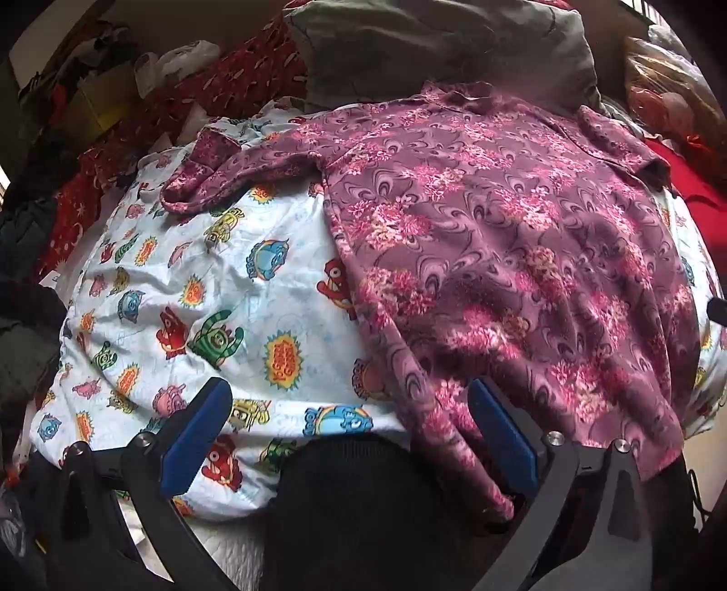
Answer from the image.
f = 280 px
Point to a purple floral shirt. Not visible? Then just say "absent".
Answer: (x=490, y=227)
